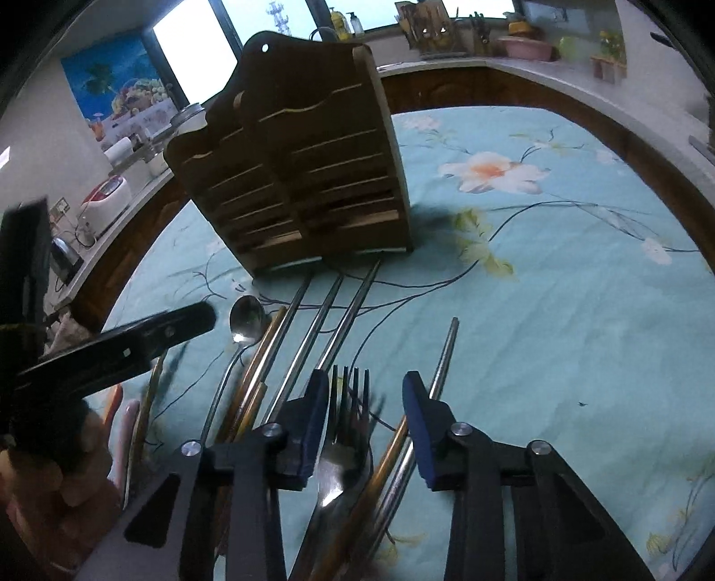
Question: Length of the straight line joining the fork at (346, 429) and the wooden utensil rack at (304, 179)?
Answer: Around 14.3 centimetres

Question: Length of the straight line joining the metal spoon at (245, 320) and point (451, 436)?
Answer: Around 15.6 centimetres

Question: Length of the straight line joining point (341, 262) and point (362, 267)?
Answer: Around 1.9 centimetres

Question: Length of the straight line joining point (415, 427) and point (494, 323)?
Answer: Around 7.6 centimetres

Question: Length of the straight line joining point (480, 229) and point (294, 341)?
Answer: Around 14.8 centimetres

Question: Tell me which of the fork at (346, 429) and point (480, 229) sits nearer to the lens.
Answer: The fork at (346, 429)

